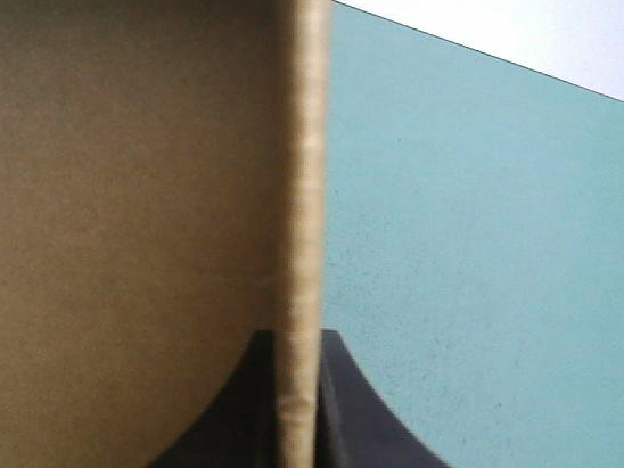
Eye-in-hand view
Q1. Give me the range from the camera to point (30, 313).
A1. 155 mm

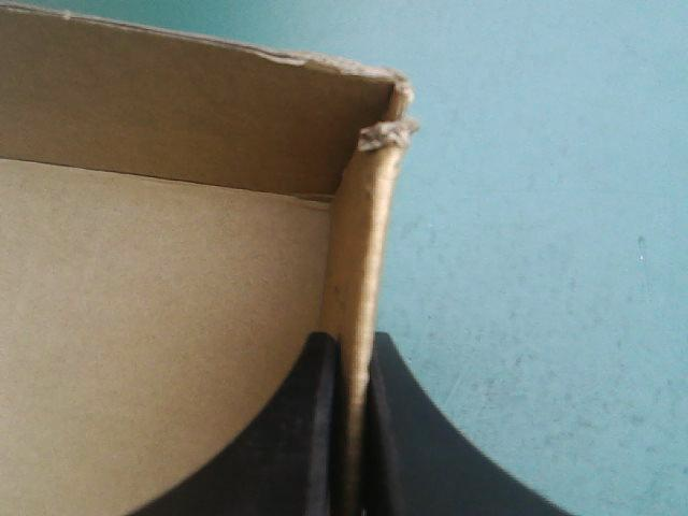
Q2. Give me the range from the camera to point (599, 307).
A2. 193 mm

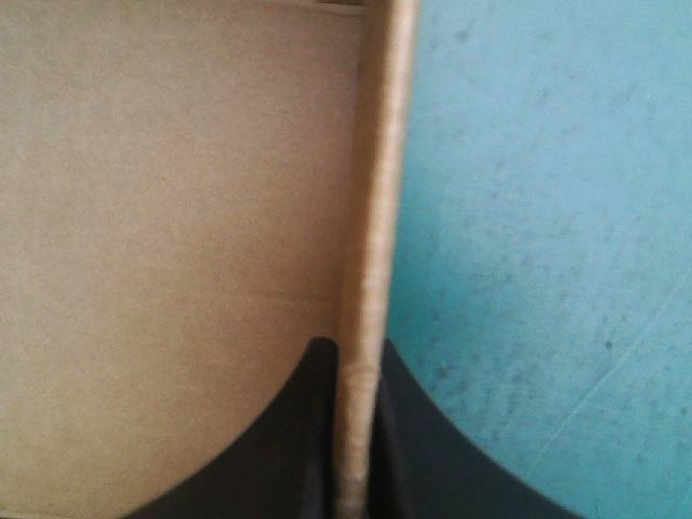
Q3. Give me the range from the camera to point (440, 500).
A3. 63 mm

